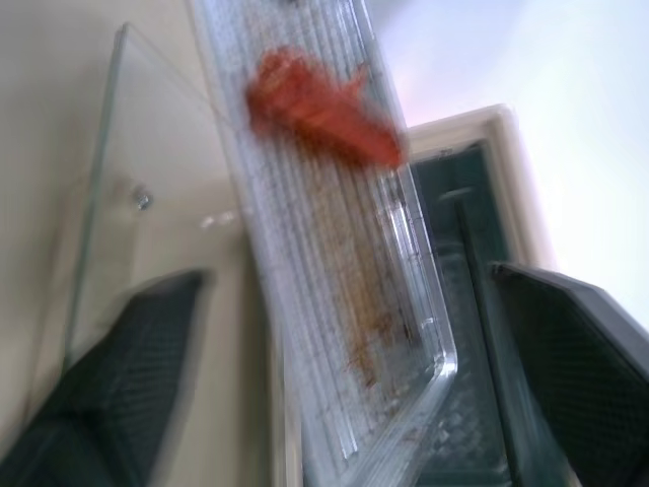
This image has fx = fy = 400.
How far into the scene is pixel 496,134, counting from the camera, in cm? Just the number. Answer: 24.0
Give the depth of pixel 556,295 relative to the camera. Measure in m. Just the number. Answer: 0.072
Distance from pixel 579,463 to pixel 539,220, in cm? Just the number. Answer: 19.1
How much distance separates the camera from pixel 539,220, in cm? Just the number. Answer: 23.2
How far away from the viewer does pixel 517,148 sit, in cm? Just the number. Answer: 23.7
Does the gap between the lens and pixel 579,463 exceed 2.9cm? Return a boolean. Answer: True
